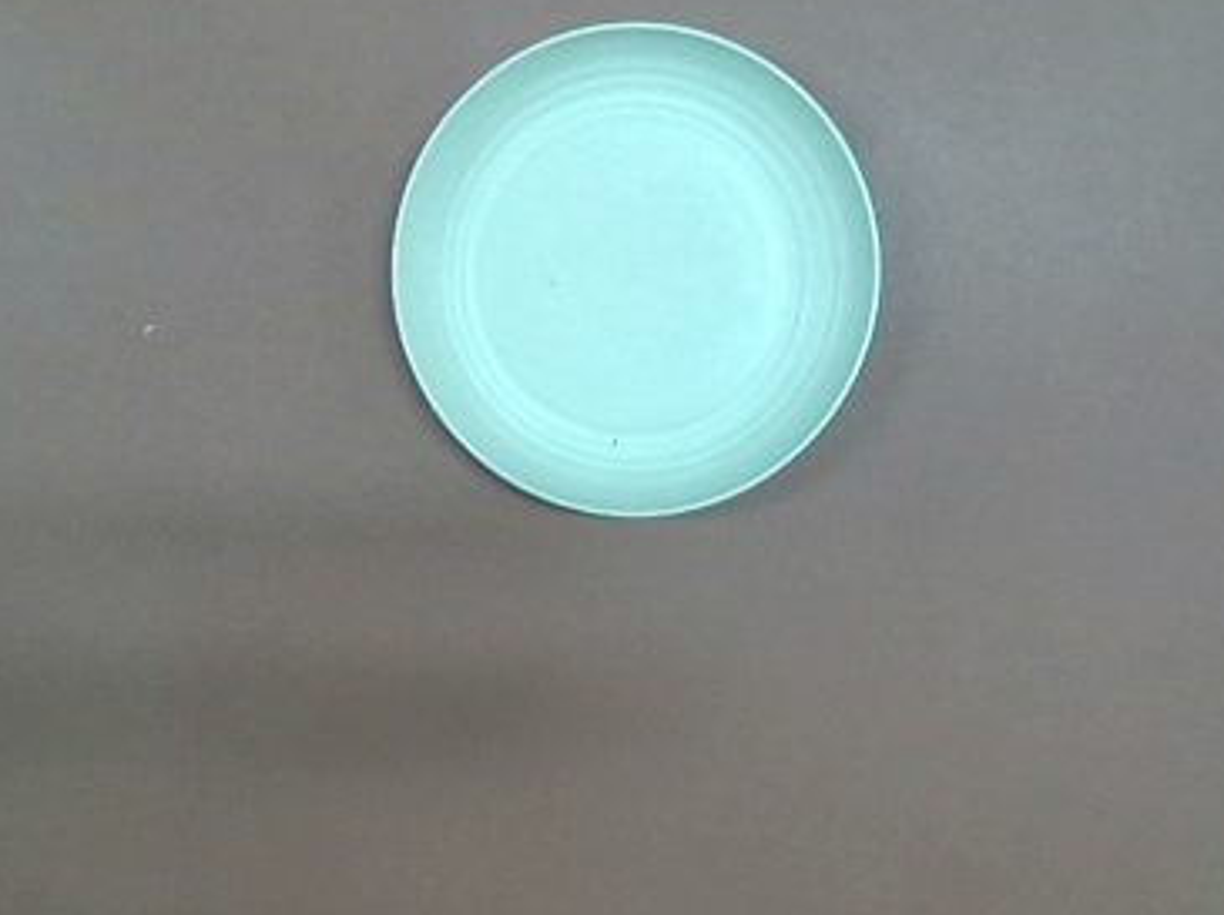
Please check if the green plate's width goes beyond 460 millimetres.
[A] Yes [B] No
B
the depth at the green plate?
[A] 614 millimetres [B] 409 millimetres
A
